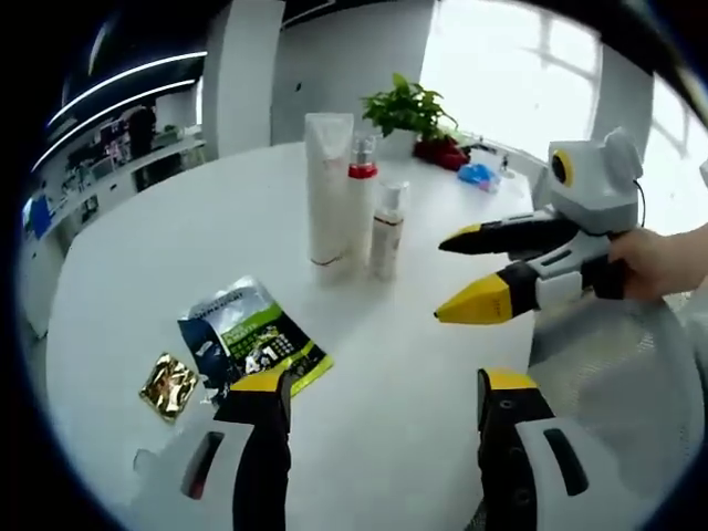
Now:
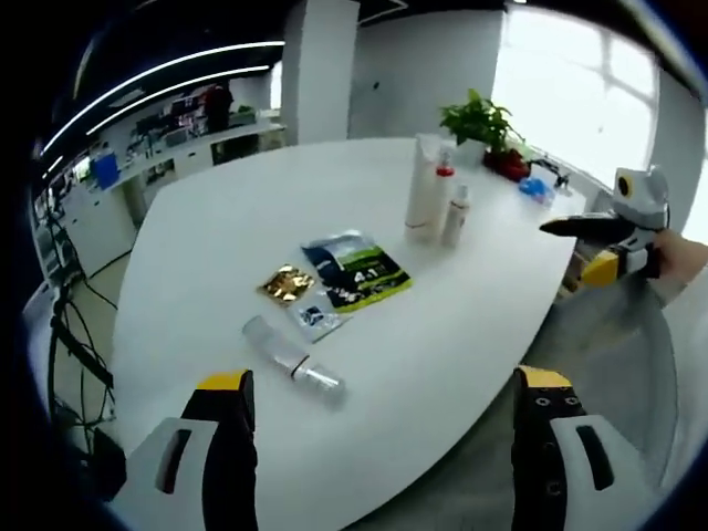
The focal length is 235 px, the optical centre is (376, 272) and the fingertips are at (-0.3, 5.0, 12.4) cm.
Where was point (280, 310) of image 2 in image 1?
[166, 428]
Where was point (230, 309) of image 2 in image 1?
[113, 428]
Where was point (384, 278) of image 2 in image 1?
[287, 361]
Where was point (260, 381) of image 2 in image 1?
out of view
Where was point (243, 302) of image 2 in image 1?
[127, 416]
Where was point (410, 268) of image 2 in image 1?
[326, 333]
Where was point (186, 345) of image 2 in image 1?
out of view
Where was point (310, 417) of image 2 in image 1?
out of view
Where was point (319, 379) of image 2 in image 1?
out of view
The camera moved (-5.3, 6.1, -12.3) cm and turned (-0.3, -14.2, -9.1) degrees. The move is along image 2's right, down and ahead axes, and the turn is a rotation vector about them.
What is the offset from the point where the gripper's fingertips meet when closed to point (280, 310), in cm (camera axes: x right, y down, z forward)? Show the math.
Same point in image 1: (166, 428)
Lens distortion: too large to triangulate
Depth by eye ≈ 27.1 cm
Right of the camera ≈ -12.0 cm
Down from the camera ≈ 4.7 cm
From the fingertips = (right, down, depth) - fingertips = (-12.0, 4.7, 27.1) - (-0.3, 5.0, 12.4) = (-11.7, -0.3, 14.7) cm
If I closed now, would that point be between the fingertips? no
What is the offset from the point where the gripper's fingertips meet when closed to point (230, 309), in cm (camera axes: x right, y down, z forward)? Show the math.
Same point in image 1: (113, 428)
Lens distortion: too large to triangulate
Depth by eye ≈ 26.1 cm
Right of the camera ≈ -19.2 cm
Down from the camera ≈ 4.8 cm
From the fingertips = (right, down, depth) - fingertips = (-19.2, 4.8, 26.1) - (-0.3, 5.0, 12.4) = (-18.9, -0.2, 13.7) cm
If I closed now, would that point be between the fingertips? no
